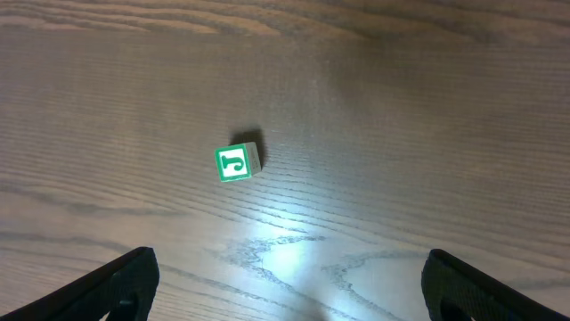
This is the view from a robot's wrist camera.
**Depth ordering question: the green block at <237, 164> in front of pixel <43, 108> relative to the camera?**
yep

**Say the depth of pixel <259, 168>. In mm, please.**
Estimated at 274 mm.

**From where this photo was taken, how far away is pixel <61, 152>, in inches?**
Approximately 12.6 in.

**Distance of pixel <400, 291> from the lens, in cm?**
Approximately 26.5 cm.

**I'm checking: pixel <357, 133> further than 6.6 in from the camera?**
yep

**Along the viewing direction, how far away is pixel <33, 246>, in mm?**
Roughly 345 mm.

